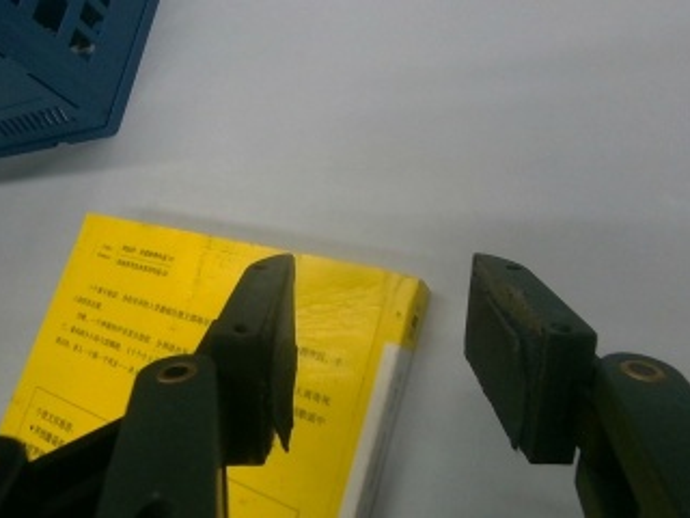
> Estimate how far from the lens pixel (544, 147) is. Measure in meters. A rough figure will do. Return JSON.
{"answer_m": 0.15}
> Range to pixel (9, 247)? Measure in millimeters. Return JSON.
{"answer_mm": 248}
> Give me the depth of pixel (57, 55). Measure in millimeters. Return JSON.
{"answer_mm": 214}
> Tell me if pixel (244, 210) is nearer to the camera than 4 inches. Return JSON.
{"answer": false}
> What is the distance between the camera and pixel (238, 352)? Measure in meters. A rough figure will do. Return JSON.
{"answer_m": 0.07}
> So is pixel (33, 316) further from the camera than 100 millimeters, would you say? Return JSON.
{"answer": true}
